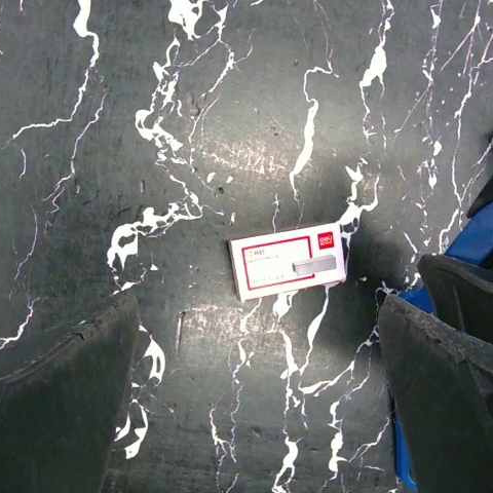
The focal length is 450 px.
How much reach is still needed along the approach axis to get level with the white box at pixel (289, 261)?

8.6 centimeters

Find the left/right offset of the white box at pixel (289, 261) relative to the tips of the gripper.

right by 1.8 centimeters

